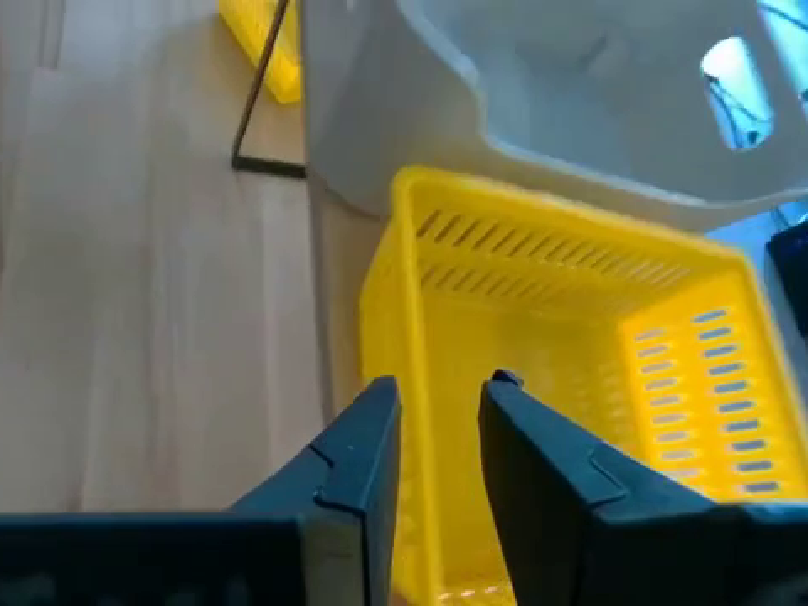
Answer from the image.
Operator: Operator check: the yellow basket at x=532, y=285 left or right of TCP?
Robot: right
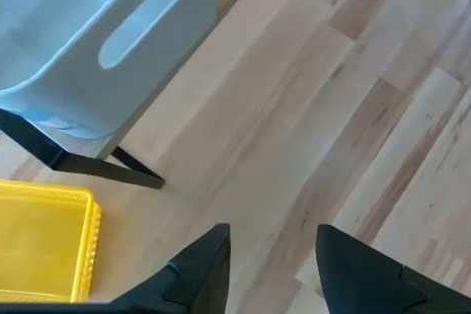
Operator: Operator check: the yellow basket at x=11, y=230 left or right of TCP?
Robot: left
